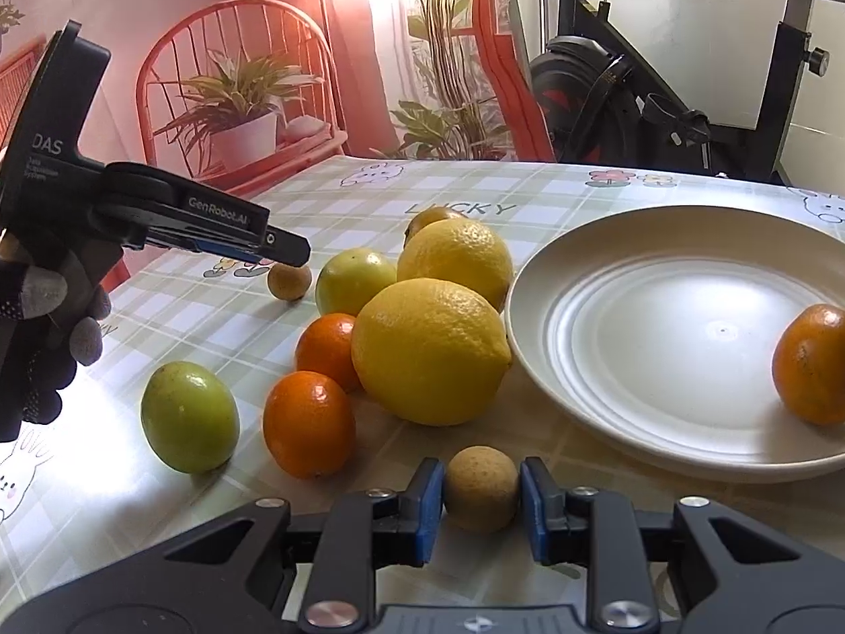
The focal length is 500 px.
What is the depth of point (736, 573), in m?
0.060
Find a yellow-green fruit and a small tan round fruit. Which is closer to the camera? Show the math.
Yellow-green fruit: pixel (355, 281), depth: about 23.9 cm
Small tan round fruit: pixel (483, 489), depth: about 12.4 cm
Depths: 12.4 < 23.9
Closer: small tan round fruit
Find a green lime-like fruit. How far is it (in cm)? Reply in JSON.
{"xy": [190, 417], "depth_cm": 17.7}
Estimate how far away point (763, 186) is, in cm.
37.0
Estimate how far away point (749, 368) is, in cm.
19.0
